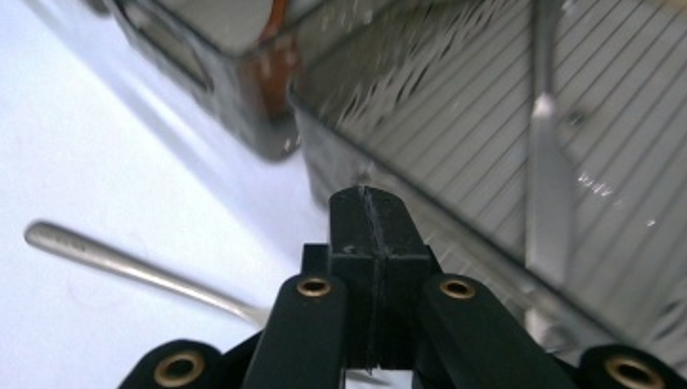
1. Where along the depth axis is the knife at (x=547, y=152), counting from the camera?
Somewhere near 8.4in.
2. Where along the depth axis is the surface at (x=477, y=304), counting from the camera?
Somewhere near 2.7in.
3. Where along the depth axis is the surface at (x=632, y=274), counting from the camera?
Somewhere near 7.3in.
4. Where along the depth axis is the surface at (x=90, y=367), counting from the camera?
Somewhere near 6.7in.
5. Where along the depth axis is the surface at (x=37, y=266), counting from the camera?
Somewhere near 7.5in.
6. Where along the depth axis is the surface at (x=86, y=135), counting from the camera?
Somewhere near 8.9in.
